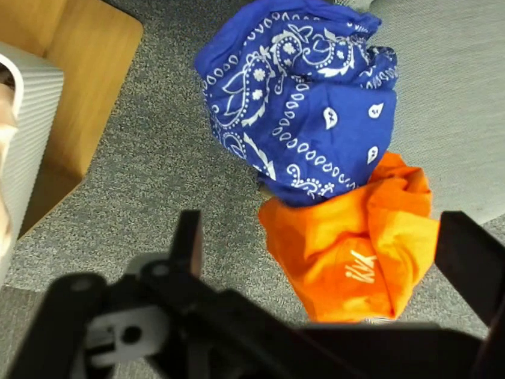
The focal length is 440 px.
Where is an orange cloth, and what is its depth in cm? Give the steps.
Pixel: (352, 244)
Edges: (287, 276), (431, 219)
Size in pixels = √((431 − 287)² + (276 − 219)²) = 155 px
Actual size ≈ 15.4 cm
Depth = focal length × actual size / size in pixels = 440 × 15.4 / 155 = 43.7 cm
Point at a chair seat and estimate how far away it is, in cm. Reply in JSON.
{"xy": [467, 32], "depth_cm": 72.9}
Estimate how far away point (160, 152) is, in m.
1.212
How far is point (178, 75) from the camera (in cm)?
117.7
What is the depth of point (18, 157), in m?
0.405
